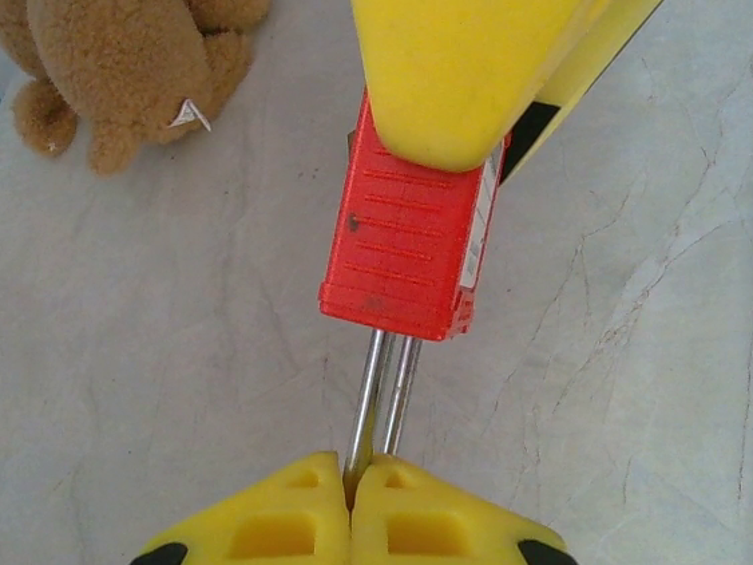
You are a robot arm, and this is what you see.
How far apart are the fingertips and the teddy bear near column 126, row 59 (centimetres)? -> 30.5 centimetres from the fingertips.
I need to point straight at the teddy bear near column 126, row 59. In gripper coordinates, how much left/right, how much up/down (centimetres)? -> It's 13.0 centimetres to the left and 5.9 centimetres up in the gripper's frame.
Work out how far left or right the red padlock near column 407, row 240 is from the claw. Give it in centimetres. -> Around 0.8 centimetres to the right.
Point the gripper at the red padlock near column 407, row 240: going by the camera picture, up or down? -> Move the hand up.
